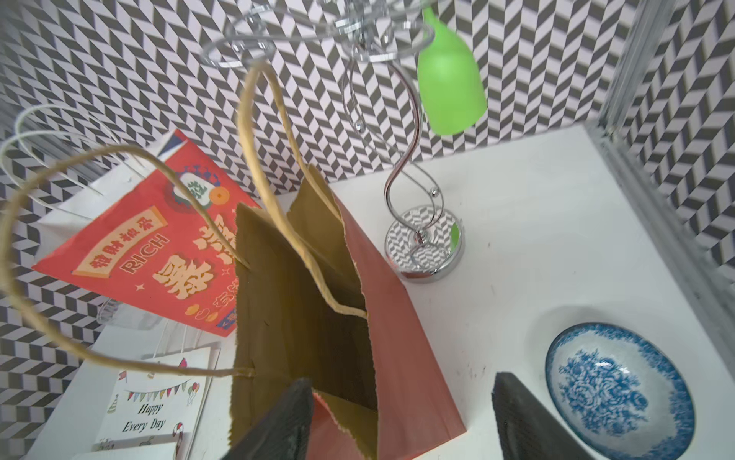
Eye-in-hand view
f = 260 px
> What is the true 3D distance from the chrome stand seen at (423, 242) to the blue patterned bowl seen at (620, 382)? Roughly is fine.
They're about 11 inches apart.
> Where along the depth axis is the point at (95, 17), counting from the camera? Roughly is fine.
That's 15 inches.
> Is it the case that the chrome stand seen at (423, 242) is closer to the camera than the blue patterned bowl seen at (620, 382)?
no
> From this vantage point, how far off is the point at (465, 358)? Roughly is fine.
The point at (465, 358) sits about 14 inches away.
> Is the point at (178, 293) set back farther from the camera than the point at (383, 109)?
no
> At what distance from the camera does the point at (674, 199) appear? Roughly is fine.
Approximately 14 inches.
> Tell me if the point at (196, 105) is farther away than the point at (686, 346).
yes
